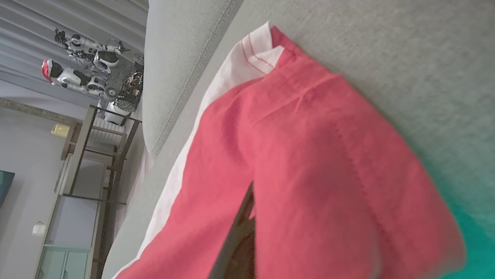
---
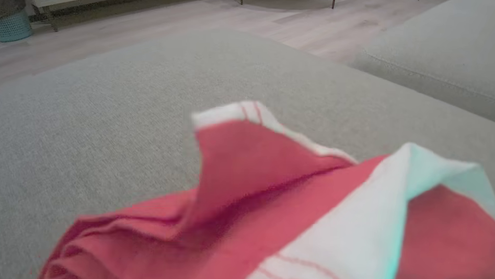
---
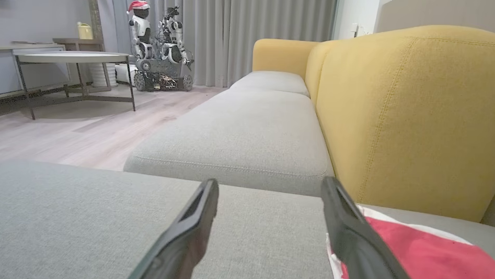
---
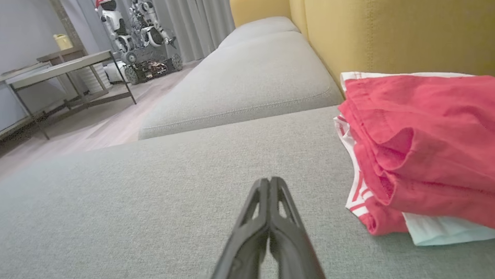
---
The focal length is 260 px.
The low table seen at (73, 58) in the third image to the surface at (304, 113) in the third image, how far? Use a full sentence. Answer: From the low table seen at (73, 58) in the third image to the surface at (304, 113) in the third image it is 1.75 metres.
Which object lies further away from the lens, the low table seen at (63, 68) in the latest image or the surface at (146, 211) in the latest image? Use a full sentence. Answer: Comparing the low table seen at (63, 68) in the latest image with the surface at (146, 211) in the latest image, the object at greater depth is the low table seen at (63, 68) in the latest image.
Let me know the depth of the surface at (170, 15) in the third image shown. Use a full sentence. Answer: The camera sees the surface at (170, 15) in the third image shown at a depth of 3.36 metres.
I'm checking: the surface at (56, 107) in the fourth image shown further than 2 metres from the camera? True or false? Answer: true
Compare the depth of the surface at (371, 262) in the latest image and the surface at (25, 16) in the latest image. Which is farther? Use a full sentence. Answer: When the surface at (371, 262) in the latest image and the surface at (25, 16) in the latest image are compared by camera distance, the farther is the surface at (25, 16) in the latest image.
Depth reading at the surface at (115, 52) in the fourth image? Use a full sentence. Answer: The distance from the camera to the surface at (115, 52) in the fourth image comes out to 3.68 metres.
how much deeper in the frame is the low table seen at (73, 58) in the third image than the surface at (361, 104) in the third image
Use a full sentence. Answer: Measured from the camera, the low table seen at (73, 58) in the third image sits behind the surface at (361, 104) in the third image by 1.37 metres.
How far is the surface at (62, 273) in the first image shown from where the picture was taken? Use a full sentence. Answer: The surface at (62, 273) in the first image shown is at a depth of 1.84 metres.
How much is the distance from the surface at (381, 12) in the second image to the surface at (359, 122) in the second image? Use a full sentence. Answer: The estimated distance from the surface at (359, 122) in the second image to the surface at (381, 12) in the second image is 2.22 metres.
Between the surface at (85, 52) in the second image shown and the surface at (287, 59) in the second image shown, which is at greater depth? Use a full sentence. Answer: Between the surface at (85, 52) in the second image shown and the surface at (287, 59) in the second image shown, the object deeper in the scene is the surface at (85, 52) in the second image shown.
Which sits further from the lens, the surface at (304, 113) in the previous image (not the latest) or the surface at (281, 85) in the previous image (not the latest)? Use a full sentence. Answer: For the surface at (281, 85) in the previous image (not the latest) versus the surface at (304, 113) in the previous image (not the latest), the deeper object is the surface at (281, 85) in the previous image (not the latest).
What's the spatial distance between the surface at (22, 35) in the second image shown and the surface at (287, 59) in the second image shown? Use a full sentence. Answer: The segment joining the surface at (22, 35) in the second image shown and the surface at (287, 59) in the second image shown has a length of 1.85 metres.
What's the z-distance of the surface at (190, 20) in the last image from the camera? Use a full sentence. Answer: From where the picture was taken, the surface at (190, 20) in the last image is about 3.61 metres away.
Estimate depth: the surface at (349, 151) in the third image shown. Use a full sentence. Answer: The surface at (349, 151) in the third image shown is at a depth of 0.61 metres.
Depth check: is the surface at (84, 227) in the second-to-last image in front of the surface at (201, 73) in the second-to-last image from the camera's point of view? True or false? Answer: true
